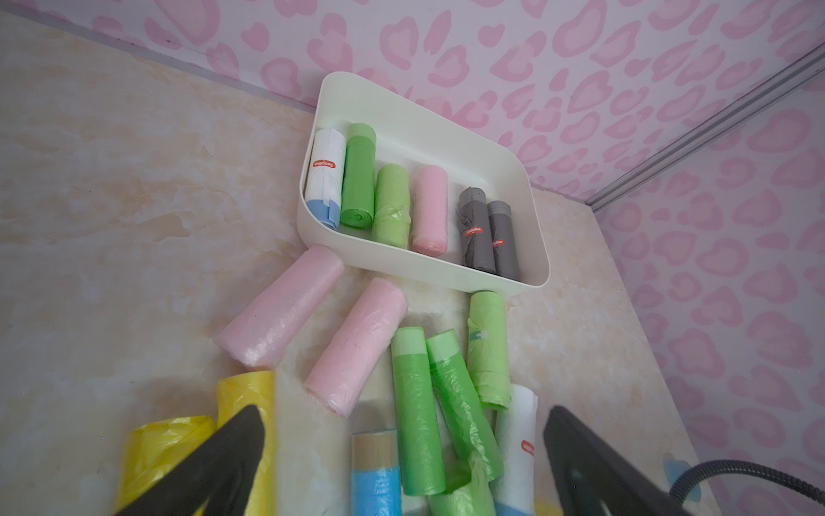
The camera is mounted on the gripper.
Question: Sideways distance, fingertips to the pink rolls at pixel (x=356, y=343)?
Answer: 0.046 m left, more or less.

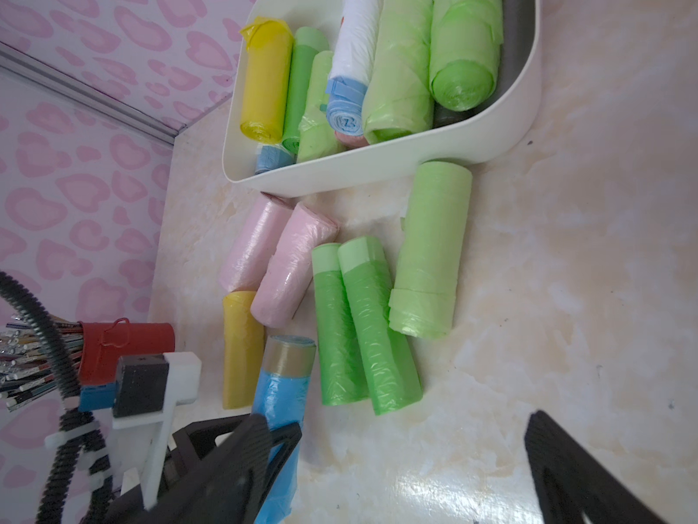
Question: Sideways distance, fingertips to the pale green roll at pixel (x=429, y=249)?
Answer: 0.029 m right, more or less.

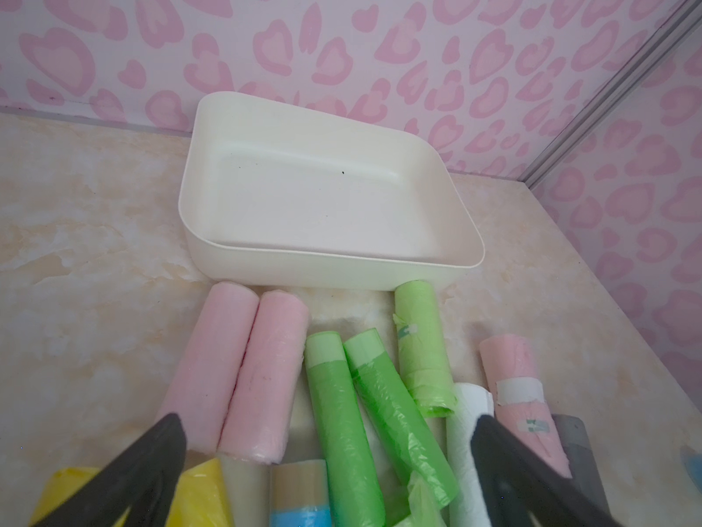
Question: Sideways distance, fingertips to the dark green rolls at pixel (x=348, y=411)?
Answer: 0.018 m right, more or less.

